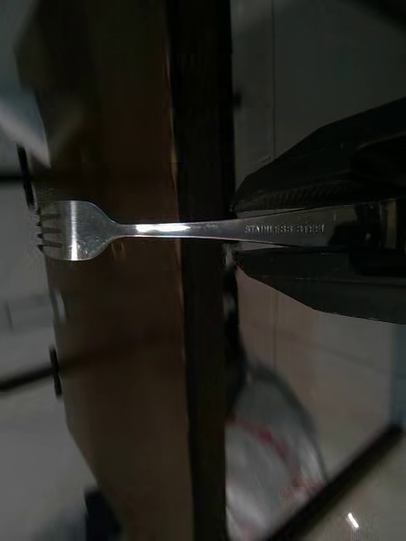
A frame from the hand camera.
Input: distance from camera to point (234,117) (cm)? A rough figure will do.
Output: 117 cm
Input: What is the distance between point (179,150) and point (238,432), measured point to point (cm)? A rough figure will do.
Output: 100 cm
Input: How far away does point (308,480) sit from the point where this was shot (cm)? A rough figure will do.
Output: 103 cm
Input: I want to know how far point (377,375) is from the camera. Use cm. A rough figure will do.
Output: 91 cm
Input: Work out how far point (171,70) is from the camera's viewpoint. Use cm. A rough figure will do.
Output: 29 cm
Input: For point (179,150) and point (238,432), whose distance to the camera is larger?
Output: Point (238,432)
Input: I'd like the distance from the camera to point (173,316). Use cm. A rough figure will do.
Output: 34 cm
